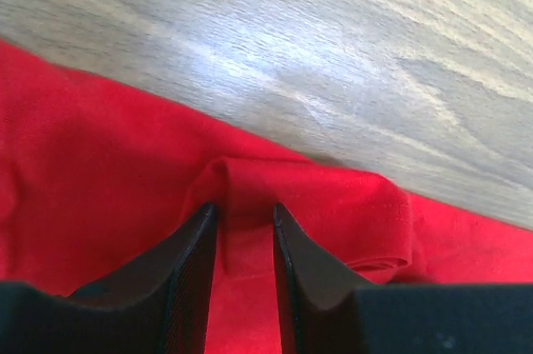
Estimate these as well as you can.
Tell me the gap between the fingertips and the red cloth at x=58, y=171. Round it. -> 6 centimetres
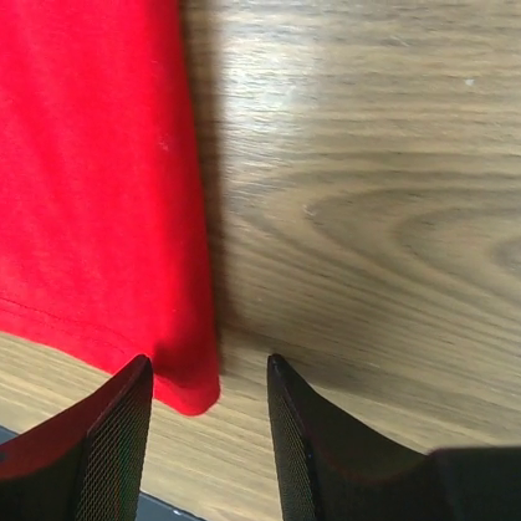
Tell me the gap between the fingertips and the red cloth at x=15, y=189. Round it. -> 8 centimetres
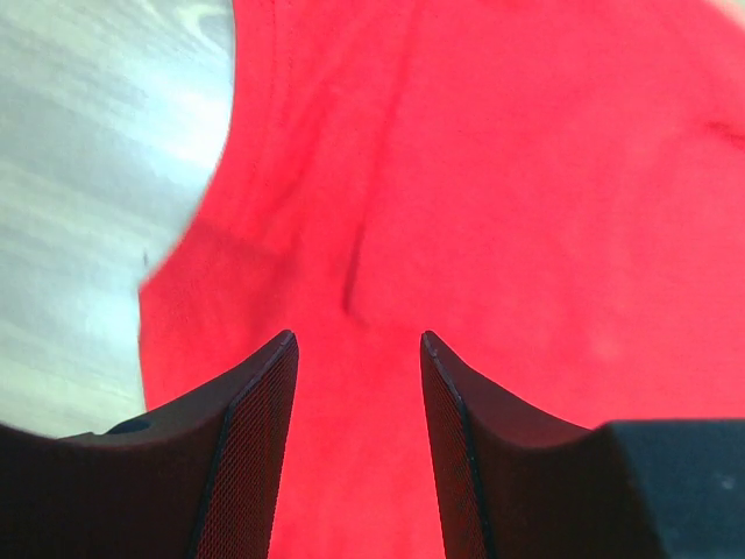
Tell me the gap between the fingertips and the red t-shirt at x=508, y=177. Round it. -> 14 centimetres
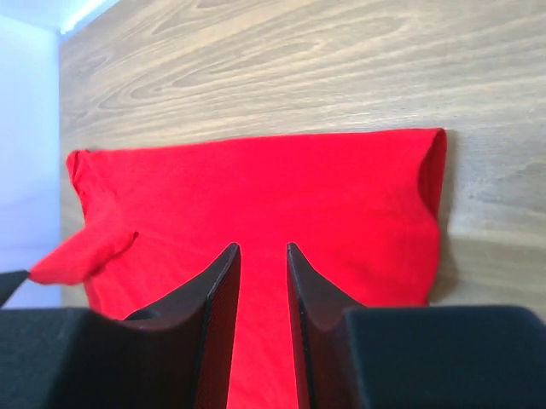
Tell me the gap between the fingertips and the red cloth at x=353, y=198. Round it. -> 10 centimetres
